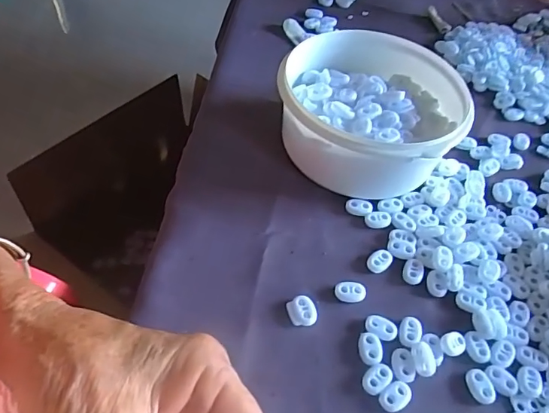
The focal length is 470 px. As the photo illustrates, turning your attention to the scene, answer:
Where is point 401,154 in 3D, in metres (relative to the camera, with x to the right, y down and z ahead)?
(0.095, -0.039, 0.354)

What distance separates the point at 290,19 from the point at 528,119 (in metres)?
0.290

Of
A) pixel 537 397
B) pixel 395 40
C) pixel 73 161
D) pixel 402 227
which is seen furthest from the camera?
pixel 73 161

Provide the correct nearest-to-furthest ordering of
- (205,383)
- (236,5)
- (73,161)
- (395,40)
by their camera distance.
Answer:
(205,383) → (395,40) → (236,5) → (73,161)

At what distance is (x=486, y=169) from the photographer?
0.444m

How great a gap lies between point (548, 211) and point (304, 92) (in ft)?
0.789

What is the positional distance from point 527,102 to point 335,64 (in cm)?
22.3

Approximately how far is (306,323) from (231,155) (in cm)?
17.4

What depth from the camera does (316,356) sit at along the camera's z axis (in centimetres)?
31.8

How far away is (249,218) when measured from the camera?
385 mm

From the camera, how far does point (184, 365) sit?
0.623 feet

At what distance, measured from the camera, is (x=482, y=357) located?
326mm

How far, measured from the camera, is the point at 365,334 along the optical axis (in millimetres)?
326

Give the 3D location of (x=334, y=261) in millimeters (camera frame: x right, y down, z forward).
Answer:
(47, 43, 370)

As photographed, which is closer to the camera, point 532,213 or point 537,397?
point 537,397

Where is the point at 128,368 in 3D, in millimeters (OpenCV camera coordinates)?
(-57, 63, 183)

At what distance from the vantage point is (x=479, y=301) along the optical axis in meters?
0.352

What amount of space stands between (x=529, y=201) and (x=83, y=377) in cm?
39.3

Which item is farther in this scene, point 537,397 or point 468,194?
point 468,194

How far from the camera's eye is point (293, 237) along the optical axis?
1.250 feet

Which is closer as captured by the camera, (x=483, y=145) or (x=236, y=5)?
(x=483, y=145)

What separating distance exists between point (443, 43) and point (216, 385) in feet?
1.704

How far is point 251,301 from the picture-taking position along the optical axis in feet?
1.122
